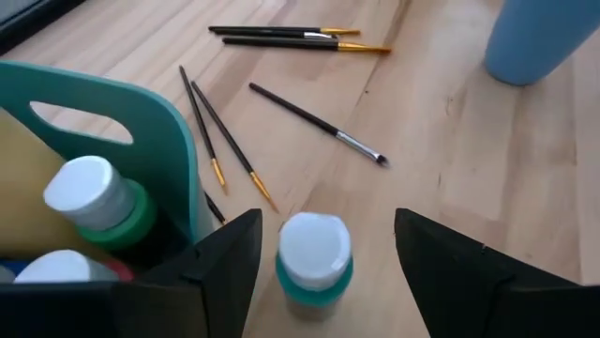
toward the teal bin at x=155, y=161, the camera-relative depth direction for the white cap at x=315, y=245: farther
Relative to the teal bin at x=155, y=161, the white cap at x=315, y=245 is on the right in the image.
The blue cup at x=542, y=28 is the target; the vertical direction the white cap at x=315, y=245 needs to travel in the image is up.
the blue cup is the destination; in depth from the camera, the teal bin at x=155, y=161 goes farther
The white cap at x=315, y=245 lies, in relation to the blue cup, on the left side of it in the image.
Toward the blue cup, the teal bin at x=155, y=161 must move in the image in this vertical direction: up.
